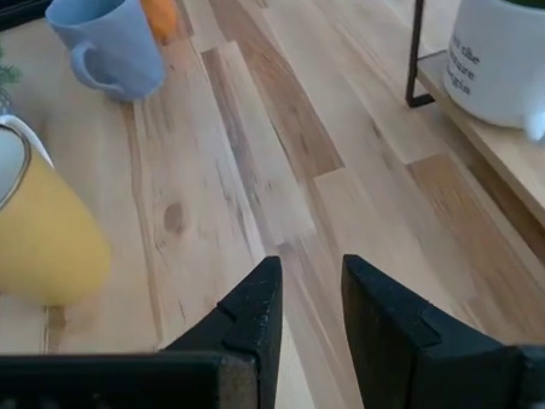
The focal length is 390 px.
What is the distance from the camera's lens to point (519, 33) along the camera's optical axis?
0.21 meters

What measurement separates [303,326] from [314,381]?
36mm

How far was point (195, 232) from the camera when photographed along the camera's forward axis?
32.5cm

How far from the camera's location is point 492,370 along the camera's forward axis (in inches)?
1.67

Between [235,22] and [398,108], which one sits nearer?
[398,108]

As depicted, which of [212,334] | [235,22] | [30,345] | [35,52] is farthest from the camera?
[35,52]

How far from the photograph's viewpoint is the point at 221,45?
1.524ft

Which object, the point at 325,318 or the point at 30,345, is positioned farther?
the point at 30,345

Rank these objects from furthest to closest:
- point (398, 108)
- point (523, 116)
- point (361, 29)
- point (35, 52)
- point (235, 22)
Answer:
point (35, 52)
point (235, 22)
point (361, 29)
point (398, 108)
point (523, 116)

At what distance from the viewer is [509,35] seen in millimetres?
217

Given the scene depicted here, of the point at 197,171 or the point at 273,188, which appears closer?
the point at 273,188

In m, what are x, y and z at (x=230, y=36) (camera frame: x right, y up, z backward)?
(-0.051, 0.202, -0.471)

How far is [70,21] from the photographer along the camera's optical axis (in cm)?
39.6

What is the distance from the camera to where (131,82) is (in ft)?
1.36

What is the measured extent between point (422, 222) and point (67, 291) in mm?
272

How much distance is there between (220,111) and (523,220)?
0.935 ft

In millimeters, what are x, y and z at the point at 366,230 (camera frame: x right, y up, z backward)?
(72, -20, -298)

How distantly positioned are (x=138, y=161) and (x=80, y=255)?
0.413ft

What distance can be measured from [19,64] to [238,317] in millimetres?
595

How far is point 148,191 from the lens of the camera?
1.176 ft

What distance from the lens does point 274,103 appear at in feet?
1.29

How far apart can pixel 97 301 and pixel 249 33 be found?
1.122ft

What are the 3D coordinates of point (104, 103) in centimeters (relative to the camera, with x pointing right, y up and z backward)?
(-19.0, 11.4, -44.2)
